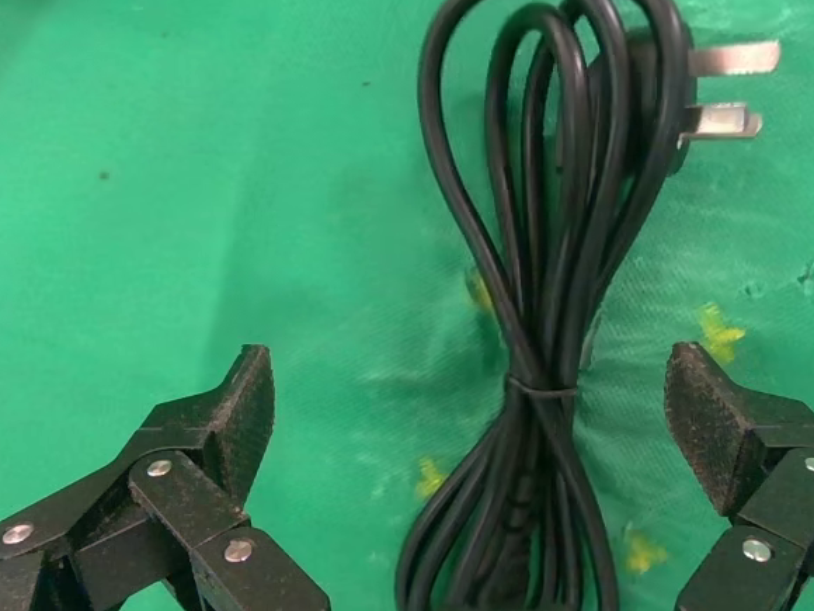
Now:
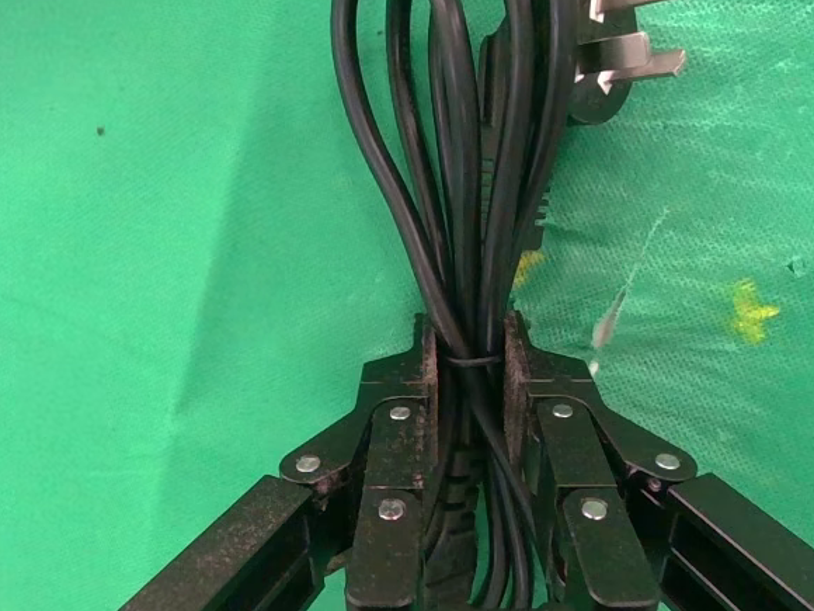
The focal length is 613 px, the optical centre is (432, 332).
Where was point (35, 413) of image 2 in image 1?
[43, 444]
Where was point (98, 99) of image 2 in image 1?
[101, 144]
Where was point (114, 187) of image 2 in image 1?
[118, 227]
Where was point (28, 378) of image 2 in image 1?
[35, 410]
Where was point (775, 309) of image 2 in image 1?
[740, 332]
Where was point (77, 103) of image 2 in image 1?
[80, 148]
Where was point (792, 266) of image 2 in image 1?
[748, 289]
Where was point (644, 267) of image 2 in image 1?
[616, 292]
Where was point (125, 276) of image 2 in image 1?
[130, 310]
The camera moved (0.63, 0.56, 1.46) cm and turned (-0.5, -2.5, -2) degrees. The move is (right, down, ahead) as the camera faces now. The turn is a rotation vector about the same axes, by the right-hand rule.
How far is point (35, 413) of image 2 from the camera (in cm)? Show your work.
Match in image 1: (43, 444)
Lens distortion: small
Without the rotation = (43, 444) rotated by (0.5, 2.5, 2) degrees = (77, 423)
Parallax in x = 77 - 35 = 42 px
Pixels from centre = 77 - 432 = -355 px
Depth = (focal length · move right - pixels from centre · move ahead) / parallax = (613 · 0.63 - (-355) · 1.46) / 42 = (386.19 - (-518.3)) / 42 = 904.49 / 42 = 21.5 cm
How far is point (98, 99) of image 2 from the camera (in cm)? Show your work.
Match in image 1: (101, 144)
Lens distortion: small
Without the rotation = (101, 144) rotated by (0.5, 2.5, 2) degrees = (141, 132)
Parallax in x = 141 - 98 = 43 px
Pixels from centre = 141 - 432 = -291 px
Depth = (focal length · move right - pixels from centre · move ahead) / parallax = (613 · 0.63 - (-291) · 1.46) / 43 = (386.19 - (-424.86)) / 43 = 811.05 / 43 = 18.9 cm
